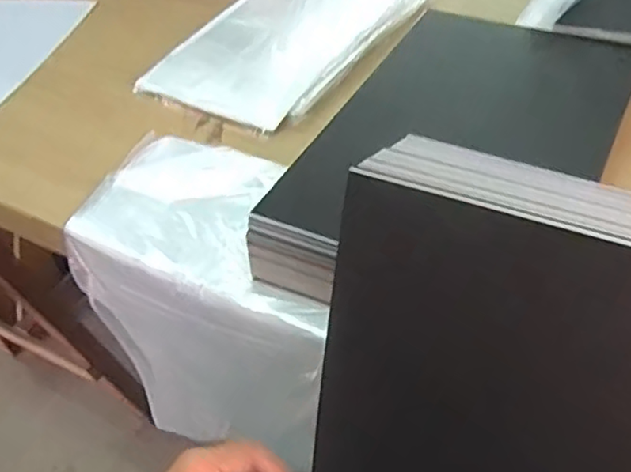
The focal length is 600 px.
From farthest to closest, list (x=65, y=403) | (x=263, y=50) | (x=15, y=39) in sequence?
(x=65, y=403) → (x=15, y=39) → (x=263, y=50)

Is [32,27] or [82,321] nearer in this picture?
[32,27]

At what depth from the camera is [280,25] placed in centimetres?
82.3

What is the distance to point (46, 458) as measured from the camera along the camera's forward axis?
5.051 ft

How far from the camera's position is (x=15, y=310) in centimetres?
143.1

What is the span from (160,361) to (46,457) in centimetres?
116.0

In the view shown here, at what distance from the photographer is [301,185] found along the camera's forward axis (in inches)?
21.30

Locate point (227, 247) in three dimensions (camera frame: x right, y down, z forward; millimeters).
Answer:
(-82, 11, 569)

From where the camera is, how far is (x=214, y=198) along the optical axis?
613 millimetres

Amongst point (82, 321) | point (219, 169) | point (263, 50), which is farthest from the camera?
point (82, 321)

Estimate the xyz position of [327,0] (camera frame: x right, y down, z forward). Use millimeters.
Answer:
(17, -336, 852)

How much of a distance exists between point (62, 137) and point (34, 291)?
603 millimetres

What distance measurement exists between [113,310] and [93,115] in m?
0.409

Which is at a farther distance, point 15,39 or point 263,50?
point 15,39

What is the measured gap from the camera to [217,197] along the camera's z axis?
2.009 feet

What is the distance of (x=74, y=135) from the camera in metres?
0.926

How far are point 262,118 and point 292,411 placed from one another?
0.333 m

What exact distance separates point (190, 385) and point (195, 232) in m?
0.148

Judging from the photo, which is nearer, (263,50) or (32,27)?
(263,50)

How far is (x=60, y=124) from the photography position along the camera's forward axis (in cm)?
91.3

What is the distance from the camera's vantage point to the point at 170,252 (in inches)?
23.15

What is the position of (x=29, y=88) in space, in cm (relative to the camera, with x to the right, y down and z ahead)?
(-40.2, -20.9, 87.4)

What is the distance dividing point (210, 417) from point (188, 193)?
0.733 feet
